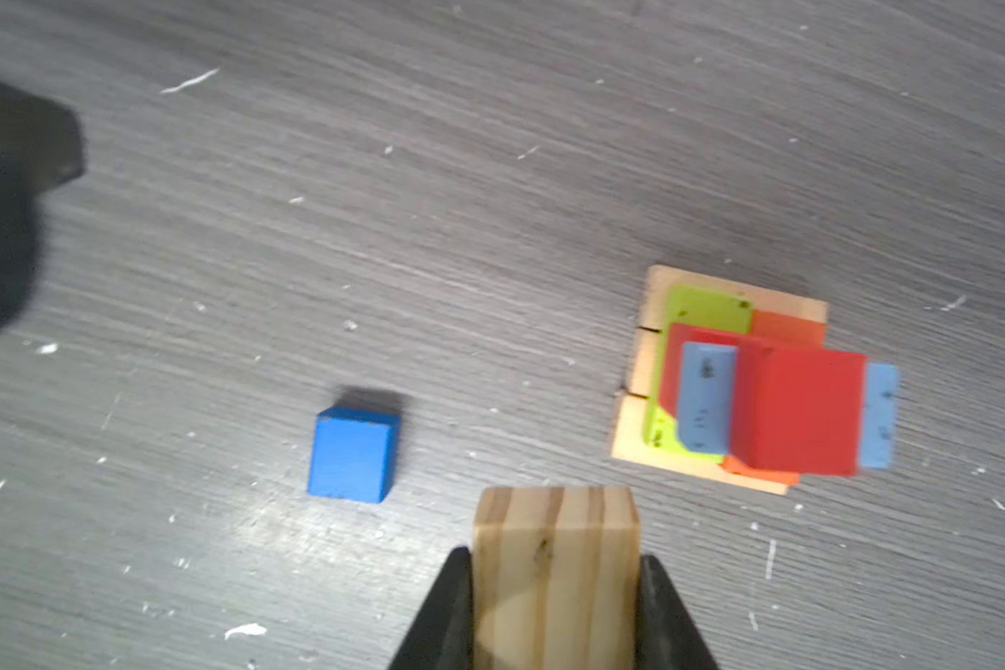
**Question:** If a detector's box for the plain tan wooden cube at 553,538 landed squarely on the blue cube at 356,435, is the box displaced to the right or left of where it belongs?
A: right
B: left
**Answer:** B

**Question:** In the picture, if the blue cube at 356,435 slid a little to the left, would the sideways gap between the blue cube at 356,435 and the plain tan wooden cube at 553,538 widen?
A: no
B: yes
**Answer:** B

